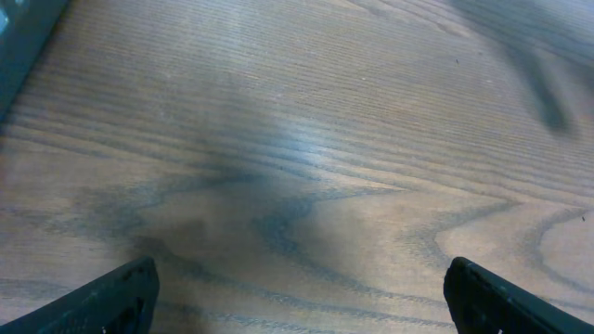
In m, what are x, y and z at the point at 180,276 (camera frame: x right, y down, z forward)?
(-0.064, 0.059, 0.162)

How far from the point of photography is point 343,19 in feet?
0.890

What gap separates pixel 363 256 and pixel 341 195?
4.3 centimetres

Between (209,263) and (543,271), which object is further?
(543,271)

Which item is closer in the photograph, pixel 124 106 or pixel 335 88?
pixel 124 106

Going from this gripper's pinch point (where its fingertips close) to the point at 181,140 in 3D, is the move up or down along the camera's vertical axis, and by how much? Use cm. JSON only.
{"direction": "up", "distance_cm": 5.1}

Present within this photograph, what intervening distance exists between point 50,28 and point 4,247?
0.430 ft

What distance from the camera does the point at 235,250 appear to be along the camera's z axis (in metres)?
0.175

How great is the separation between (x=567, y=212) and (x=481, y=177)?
0.093 metres

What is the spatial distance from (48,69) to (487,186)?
325 mm

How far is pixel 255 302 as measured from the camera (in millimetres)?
168

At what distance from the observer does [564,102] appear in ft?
1.063

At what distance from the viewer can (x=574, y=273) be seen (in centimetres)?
24.2

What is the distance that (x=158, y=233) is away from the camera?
0.546 ft

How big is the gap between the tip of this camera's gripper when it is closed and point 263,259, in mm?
87

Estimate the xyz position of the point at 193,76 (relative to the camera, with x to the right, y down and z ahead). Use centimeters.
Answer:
(-7.3, -6.3, 20.8)

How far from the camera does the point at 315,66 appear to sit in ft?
0.793

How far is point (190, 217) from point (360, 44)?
202 mm

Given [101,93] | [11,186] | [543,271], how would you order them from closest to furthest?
[11,186], [101,93], [543,271]

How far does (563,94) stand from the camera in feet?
1.080

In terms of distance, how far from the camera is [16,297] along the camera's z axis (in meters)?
0.140

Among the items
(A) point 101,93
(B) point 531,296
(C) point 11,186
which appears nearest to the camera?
(B) point 531,296

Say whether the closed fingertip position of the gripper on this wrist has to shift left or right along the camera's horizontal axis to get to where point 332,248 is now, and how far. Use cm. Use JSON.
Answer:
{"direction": "right", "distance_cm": 2.2}

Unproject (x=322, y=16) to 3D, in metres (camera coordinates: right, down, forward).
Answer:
(0.021, -0.134, 0.265)

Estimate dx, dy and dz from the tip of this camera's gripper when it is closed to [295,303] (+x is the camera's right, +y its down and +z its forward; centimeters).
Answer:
(-0.1, 4.5, 7.9)

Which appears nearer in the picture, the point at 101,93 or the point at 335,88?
the point at 101,93

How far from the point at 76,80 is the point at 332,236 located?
7.36 inches
